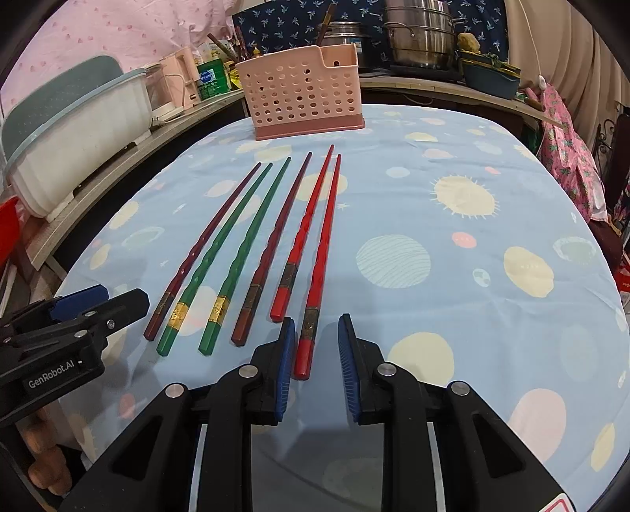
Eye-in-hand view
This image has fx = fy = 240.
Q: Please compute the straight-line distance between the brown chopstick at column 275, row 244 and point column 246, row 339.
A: Somewhere around 0.075 meters.
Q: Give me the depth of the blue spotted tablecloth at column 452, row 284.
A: I'd say 0.134 meters.
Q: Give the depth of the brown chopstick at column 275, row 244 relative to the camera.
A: 0.180 meters, roughly.
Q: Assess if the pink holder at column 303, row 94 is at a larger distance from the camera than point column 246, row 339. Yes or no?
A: Yes
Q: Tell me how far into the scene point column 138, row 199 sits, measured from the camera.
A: I'd estimate 0.319 meters.
